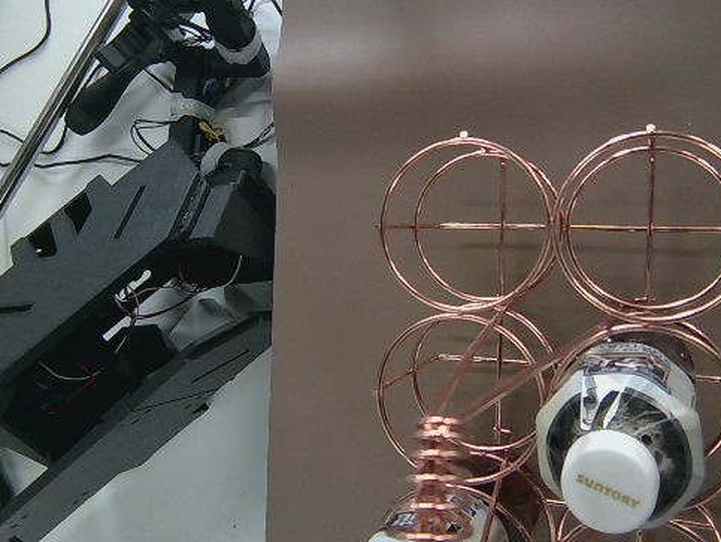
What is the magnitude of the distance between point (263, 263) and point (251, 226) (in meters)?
0.042

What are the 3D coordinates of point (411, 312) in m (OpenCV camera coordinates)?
(0.036, 0.029, 0.487)

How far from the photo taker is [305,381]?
0.514 metres

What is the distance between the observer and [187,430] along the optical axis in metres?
0.666

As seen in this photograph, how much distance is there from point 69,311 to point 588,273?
36.4cm

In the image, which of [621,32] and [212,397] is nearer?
[621,32]

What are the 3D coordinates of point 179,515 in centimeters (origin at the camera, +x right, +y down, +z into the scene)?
(-17.2, 23.3, 66.7)

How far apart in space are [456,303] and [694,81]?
0.674ft

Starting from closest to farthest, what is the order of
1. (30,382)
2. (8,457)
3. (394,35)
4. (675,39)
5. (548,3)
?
(675,39) → (548,3) → (394,35) → (30,382) → (8,457)

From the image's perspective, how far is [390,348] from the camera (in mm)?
490

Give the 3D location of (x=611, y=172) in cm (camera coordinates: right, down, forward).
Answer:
(16.1, -6.3, 44.2)

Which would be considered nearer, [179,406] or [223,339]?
[223,339]

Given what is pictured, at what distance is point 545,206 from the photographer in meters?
0.455

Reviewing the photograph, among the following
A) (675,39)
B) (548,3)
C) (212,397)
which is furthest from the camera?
(212,397)

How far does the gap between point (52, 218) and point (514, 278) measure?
1.286 feet

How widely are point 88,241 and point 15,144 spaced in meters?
0.290

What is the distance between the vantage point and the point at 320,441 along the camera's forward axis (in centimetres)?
50.9

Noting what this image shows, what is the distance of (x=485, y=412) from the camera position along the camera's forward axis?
46.8 cm

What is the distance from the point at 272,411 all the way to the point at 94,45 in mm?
415

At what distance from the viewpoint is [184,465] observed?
2.186 ft

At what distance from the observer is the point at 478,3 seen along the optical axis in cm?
47.4

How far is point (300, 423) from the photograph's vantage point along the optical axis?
0.514m
